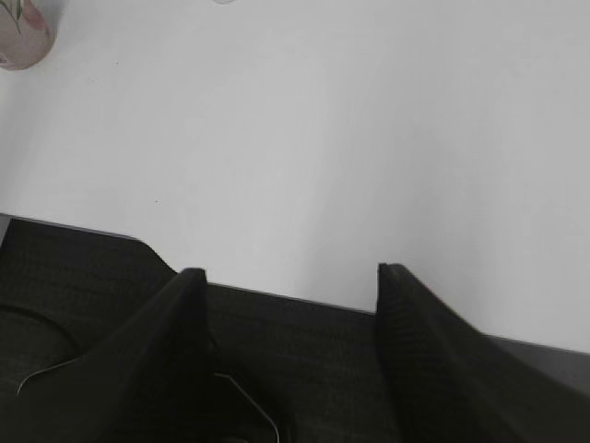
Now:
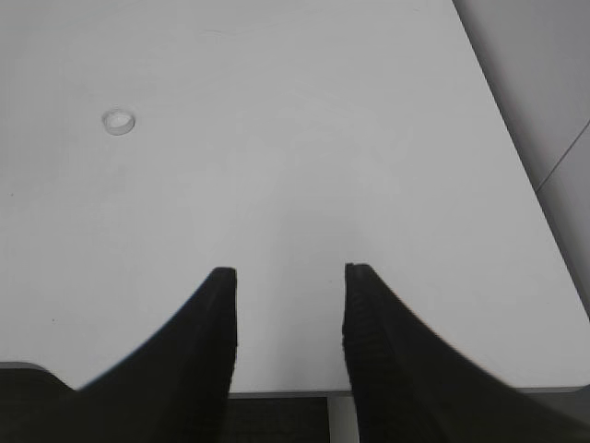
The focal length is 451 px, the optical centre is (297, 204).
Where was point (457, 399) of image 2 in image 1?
on the gripper
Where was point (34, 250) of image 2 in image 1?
[143, 131]
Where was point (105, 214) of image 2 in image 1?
[210, 103]
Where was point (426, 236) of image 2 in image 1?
[553, 182]
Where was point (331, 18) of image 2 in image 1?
out of view
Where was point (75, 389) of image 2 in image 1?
[175, 272]
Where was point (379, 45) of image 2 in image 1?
out of view
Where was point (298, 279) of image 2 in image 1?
[396, 206]
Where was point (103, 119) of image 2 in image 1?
out of view
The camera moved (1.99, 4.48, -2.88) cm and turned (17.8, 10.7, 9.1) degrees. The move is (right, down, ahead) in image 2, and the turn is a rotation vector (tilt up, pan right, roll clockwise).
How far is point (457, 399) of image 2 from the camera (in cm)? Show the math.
Same point in image 1: it moves with the camera, so can't triangulate
Depth by eye ≈ 6.4 cm
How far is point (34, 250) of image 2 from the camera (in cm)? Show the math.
Same point in image 1: (143, 131)
Lens distortion: small
With the camera's turn undone = (143, 131) rotated by (-17.8, -10.7, -9.1) degrees = (40, 307)
Parallax in y = 307 − 250 = 57 px
Pixels from centre = 307 − 204 = 103 px
Depth = (focal length × move down − pixels from centre × move ahead) ÷ parallax = (451 × 4.48 − 103 × (-2.88)) ÷ 57 = (2020.48 − (-296.64)) ÷ 57 = 2317.12 ÷ 57 = 40.7 cm
